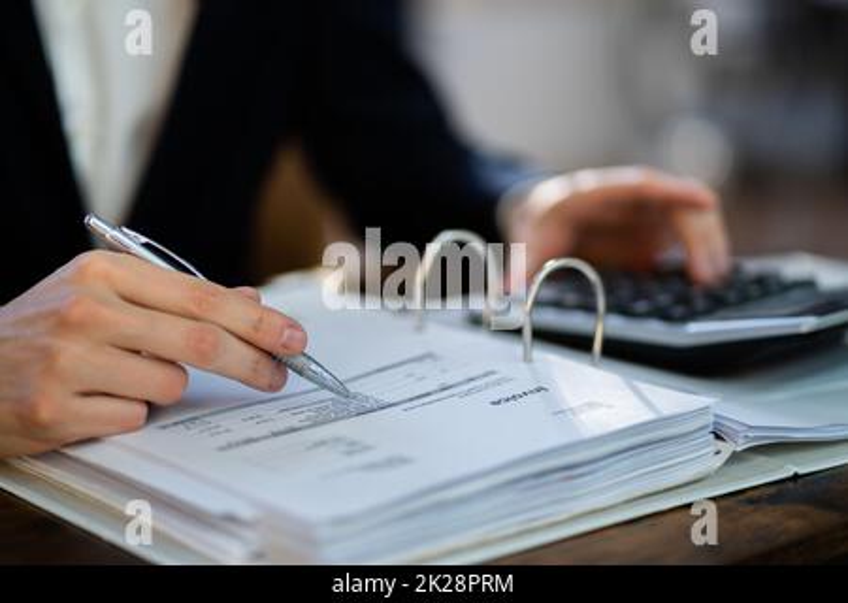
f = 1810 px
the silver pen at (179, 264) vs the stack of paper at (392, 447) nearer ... stack of paper
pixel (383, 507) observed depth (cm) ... 67.7
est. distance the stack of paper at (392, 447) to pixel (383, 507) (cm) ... 5.0
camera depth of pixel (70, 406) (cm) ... 75.3
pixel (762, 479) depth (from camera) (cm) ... 78.2
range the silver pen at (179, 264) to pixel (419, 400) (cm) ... 13.5
